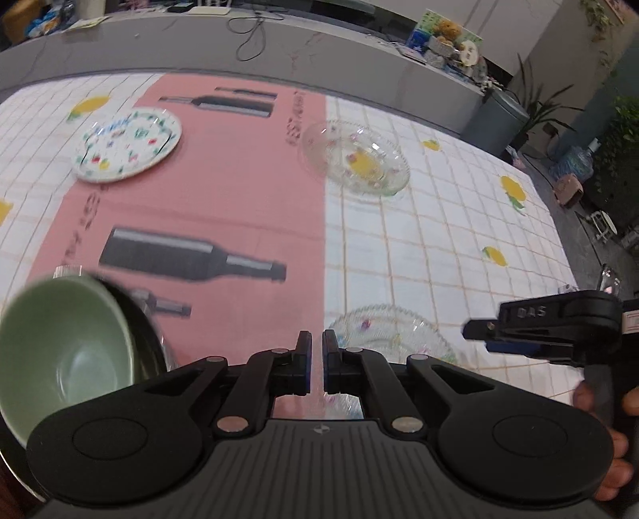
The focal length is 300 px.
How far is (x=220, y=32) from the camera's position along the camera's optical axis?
39.96 inches

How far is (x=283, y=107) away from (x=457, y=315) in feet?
1.246

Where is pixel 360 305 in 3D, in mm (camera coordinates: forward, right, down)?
(275, 37, 36)

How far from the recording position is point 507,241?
1.340 feet

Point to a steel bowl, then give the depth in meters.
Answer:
(148,339), 0.122 meters

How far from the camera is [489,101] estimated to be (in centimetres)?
122.7

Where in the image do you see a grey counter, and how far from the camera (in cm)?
(280, 48), 113.3 cm

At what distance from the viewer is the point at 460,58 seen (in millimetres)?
1238

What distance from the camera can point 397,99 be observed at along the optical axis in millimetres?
1381

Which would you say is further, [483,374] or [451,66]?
[451,66]

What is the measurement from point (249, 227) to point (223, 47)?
1.351 meters

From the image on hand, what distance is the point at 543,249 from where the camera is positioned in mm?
443

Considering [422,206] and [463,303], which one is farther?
[422,206]

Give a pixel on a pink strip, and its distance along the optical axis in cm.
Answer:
[224,224], 27.8 cm

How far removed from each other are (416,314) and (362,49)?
1394 millimetres

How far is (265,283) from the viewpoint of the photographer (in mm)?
259

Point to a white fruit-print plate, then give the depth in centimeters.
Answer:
[128, 146], 28.9 centimeters

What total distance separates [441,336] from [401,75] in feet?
4.788

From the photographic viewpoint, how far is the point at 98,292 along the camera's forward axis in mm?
119

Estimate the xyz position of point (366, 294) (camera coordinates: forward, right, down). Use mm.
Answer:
(283, 44, 27)

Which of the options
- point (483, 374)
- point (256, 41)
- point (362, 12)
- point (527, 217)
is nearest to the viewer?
point (483, 374)

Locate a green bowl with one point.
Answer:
(68, 351)
